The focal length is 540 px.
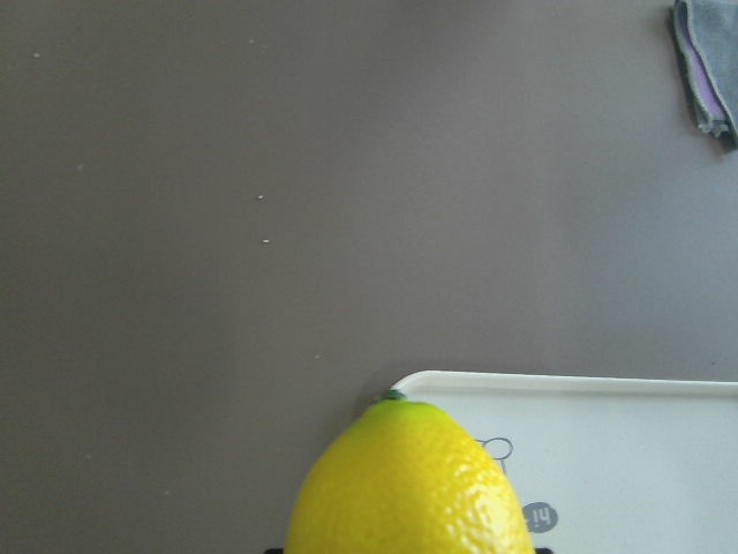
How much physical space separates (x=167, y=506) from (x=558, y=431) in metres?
0.22

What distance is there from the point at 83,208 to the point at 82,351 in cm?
7.4

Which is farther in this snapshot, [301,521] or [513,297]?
[513,297]

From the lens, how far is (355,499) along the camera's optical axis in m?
0.12

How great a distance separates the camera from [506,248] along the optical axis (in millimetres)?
346

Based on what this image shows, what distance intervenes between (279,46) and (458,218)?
6.07 inches

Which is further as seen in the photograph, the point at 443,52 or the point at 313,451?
the point at 443,52

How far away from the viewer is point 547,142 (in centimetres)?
37.6

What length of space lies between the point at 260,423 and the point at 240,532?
0.171 ft

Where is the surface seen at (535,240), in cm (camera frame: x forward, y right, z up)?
(35.4, 10.9, 2.6)

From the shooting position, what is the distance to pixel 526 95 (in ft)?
1.25

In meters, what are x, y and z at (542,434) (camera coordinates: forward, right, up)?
(0.320, 0.103, -0.092)

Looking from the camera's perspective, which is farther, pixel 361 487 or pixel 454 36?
pixel 454 36

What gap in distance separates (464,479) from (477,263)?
9.10 inches

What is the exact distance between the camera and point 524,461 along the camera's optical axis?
31.3 cm

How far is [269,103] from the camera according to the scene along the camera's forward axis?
321 millimetres

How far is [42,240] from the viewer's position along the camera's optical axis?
26.6 centimetres

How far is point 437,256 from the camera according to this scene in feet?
1.08

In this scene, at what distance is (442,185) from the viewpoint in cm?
34.3

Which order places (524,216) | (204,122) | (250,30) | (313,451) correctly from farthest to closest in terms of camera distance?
1. (524,216)
2. (250,30)
3. (204,122)
4. (313,451)

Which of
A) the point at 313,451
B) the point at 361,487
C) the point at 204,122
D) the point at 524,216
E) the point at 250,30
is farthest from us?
the point at 524,216

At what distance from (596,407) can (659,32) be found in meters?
0.32

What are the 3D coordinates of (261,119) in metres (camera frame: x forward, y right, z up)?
(0.317, -0.064, 0.095)
